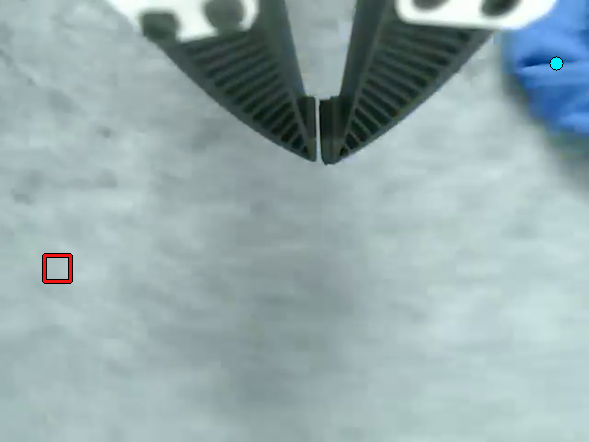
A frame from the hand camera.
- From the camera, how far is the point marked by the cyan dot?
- 0.185 m
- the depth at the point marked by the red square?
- 0.181 m
